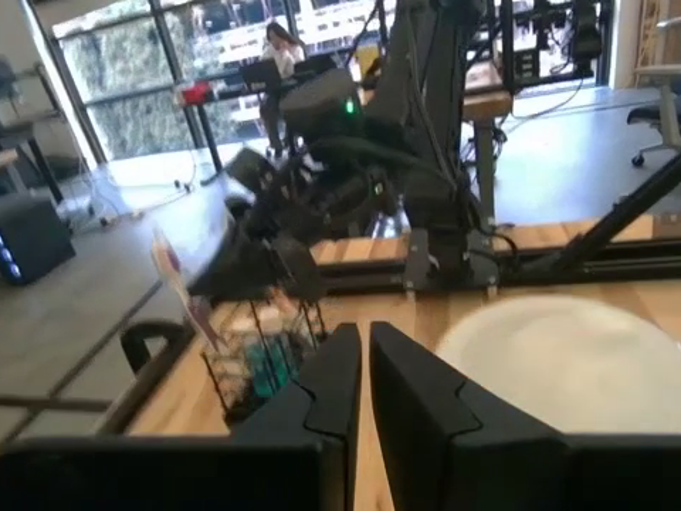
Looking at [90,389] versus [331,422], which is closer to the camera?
[331,422]

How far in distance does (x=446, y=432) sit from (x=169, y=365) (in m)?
0.604

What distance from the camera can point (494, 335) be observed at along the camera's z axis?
0.221 meters

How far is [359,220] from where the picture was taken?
43.2cm

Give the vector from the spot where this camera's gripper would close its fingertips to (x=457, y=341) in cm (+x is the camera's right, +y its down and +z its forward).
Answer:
(5.0, 2.1, 11.3)

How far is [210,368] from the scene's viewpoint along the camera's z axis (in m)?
0.448

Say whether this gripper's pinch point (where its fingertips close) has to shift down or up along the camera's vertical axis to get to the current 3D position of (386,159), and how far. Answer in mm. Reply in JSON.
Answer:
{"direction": "up", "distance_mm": 110}

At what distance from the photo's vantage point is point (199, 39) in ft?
14.054

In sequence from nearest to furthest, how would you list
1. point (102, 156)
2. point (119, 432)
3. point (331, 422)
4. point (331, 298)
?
point (331, 422)
point (119, 432)
point (331, 298)
point (102, 156)

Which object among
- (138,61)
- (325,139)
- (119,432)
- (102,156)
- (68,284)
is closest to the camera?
(325,139)

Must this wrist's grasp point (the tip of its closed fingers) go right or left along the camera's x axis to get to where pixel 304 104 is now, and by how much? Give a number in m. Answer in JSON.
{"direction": "left", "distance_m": 0.037}

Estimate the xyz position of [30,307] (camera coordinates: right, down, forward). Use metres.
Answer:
(-1.969, 0.328, 2.824)

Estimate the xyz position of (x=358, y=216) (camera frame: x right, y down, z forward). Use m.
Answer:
(0.016, -0.036, 0.429)

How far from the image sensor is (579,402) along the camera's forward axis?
0.586 feet

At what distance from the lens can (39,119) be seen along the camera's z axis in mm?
3890

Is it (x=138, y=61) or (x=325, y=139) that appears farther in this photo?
(x=138, y=61)

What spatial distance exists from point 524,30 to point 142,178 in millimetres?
3784

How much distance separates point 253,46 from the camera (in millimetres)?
4188

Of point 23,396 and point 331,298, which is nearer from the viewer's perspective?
point 331,298

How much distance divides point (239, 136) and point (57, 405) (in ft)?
10.361

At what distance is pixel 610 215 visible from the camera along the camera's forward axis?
1.878 feet

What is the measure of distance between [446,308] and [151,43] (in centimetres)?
478.7

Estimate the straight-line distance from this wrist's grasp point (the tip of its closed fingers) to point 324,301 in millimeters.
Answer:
572

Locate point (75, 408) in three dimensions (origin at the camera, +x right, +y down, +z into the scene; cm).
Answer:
(-111.8, 64.4, 188.3)

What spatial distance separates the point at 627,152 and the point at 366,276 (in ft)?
10.266

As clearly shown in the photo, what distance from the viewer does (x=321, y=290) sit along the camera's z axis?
14.51 inches

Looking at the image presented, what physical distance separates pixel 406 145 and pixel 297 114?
12.1 centimetres
